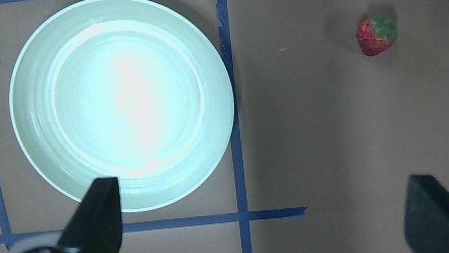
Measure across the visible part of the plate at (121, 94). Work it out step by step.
Real size ~ 19.6 cm
Opposite edges: (12, 77), (231, 127)
Size in the image = sqrt((231 - 12)**2 + (127 - 77)**2) = 225 px
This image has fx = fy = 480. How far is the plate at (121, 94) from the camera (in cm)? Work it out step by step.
Distance = focal length * real size / size in the image = 480 * 19.6 / 225 = 41.8 cm
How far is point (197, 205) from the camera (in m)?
0.47
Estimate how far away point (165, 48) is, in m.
0.42
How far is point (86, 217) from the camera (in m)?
0.12
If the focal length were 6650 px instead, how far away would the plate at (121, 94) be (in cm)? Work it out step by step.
Distance = focal length * real size / size in the image = 6650 * 19.6 / 225 = 579.3 cm
